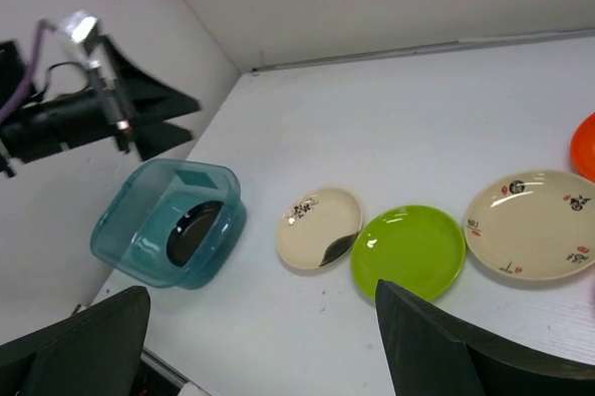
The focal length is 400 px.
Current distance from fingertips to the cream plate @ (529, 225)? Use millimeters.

About 450 millimeters

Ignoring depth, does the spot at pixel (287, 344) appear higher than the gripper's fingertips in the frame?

No

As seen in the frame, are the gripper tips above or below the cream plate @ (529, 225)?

Below

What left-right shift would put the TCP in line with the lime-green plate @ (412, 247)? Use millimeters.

Right: 191 millimeters

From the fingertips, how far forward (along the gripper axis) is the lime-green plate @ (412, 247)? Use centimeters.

About 25.4 centimeters

